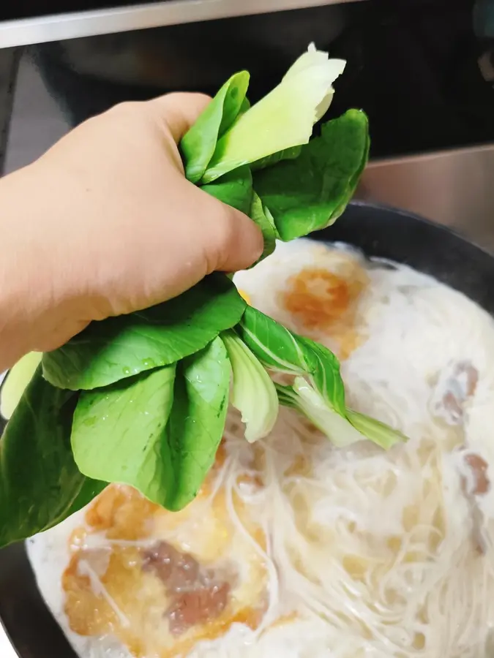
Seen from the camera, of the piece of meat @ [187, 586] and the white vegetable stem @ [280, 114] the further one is the piece of meat.
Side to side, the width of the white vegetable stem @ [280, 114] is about 28 mm.
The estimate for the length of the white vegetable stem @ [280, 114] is 82 mm.
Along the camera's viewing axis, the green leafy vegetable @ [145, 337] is 403 mm out.
